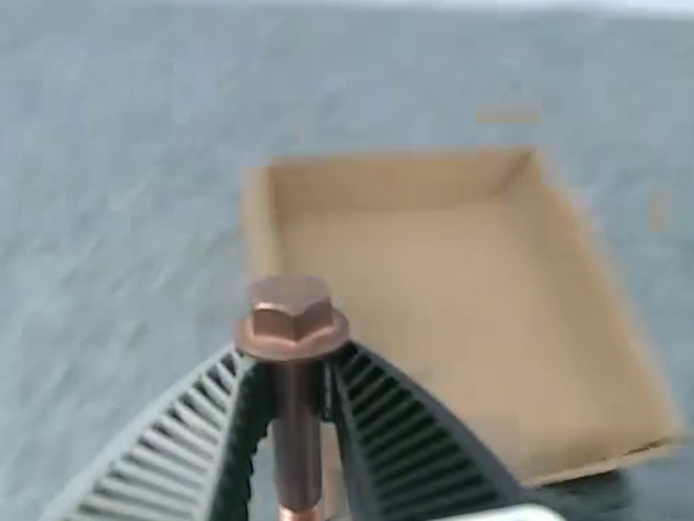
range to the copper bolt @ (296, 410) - 11.3 centimeters
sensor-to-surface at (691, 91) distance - 37.9 centimeters
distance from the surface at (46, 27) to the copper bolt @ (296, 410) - 29.6 centimeters
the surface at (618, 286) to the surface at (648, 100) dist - 13.6 centimeters
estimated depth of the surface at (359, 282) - 28.0 centimeters
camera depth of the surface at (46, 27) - 32.2 centimeters
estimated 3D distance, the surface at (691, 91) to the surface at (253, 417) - 38.1 centimeters
